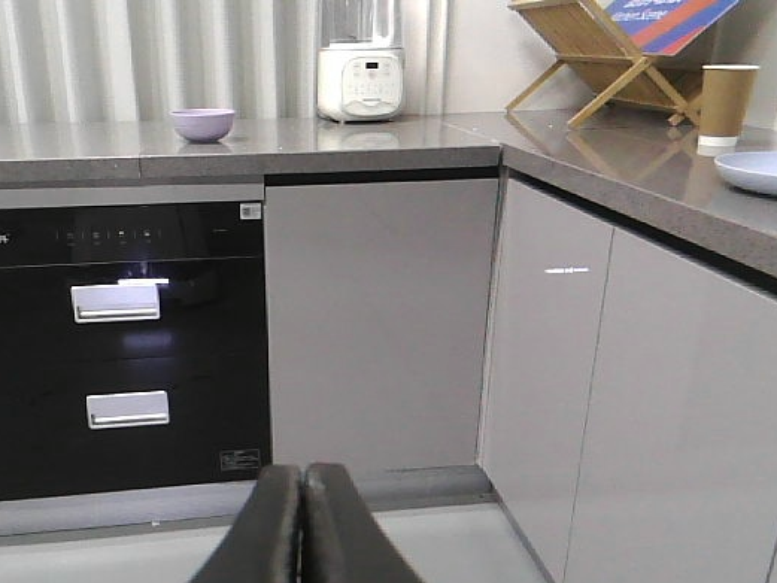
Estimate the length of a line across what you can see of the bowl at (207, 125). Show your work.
True size ≈ 11.4 cm
Edges: (173, 125), (231, 125)
Apparent size = 231 − 173 = 58 px
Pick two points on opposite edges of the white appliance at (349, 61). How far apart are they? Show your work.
True size ≈ 20.3 cm
Edges: (318, 61), (403, 61)
Apparent size = 403 − 318 = 85 px
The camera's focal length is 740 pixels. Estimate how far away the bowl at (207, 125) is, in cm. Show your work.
Depth = focal length × true size / apparent size = 740 × 11.4 / 58 = 145.4 cm
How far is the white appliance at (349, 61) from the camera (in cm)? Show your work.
Depth = focal length × true size / apparent size = 740 × 20.3 / 85 = 176.7 cm
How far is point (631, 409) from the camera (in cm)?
101.1
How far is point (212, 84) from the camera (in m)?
1.922
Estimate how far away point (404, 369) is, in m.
1.575
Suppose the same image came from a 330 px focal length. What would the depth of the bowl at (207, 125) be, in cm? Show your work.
Depth = focal length × true size / apparent size = 330 × 11.4 / 58 = 64.9 cm
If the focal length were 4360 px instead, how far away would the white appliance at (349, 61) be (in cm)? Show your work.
Depth = focal length × true size / apparent size = 4360 × 20.3 / 85 = 1041.3 cm
